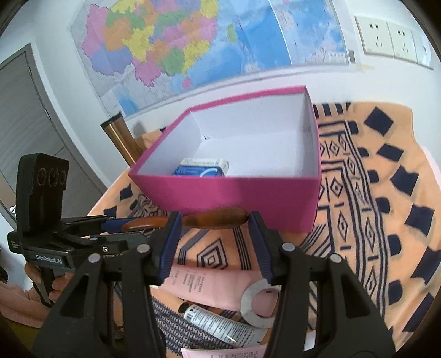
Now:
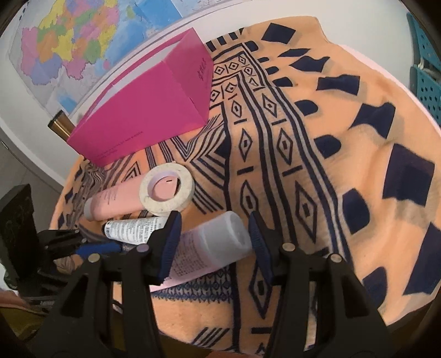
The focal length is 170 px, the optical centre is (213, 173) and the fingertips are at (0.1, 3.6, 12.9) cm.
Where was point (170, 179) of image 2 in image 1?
[270, 290]
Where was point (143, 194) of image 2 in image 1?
[246, 307]
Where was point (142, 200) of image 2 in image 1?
[244, 312]
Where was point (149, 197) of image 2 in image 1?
[252, 312]
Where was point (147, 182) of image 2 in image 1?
[251, 294]
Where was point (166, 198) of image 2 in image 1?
[266, 316]
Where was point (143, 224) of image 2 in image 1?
[237, 330]
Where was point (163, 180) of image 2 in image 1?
[263, 291]
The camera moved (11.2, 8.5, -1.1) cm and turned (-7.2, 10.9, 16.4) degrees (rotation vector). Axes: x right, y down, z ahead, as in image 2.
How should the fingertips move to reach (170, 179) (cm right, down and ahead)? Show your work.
In image 1: (270, 290)
Lens distortion: too large to triangulate
Depth by eye ≈ 18.1 cm
Right of the camera = (x − centre x) × depth ÷ focal length = (170 − 213) × 18.1 ÷ 170 = -4.6 cm
Down from the camera = (y − centre y) × depth ÷ focal length = (179 − 173) × 18.1 ÷ 170 = 0.6 cm
Offset = (right, down, depth) − fingertips = (-4.6, 0.6, 18.1) − (0.1, 3.6, 12.9) = (-4.7, -3.0, 5.2) cm
Between the fingers? no
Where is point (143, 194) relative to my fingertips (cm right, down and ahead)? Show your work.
In image 1: (246, 307)
Lens distortion: too large to triangulate
Depth by eye ≈ 16.3 cm
Right of the camera ≈ -7.2 cm
Down from the camera ≈ 2.2 cm
Offset = (right, down, depth) − fingertips = (-7.2, 2.2, 16.3) − (0.1, 3.6, 12.9) = (-7.3, -1.4, 3.4) cm
Between the fingers? no
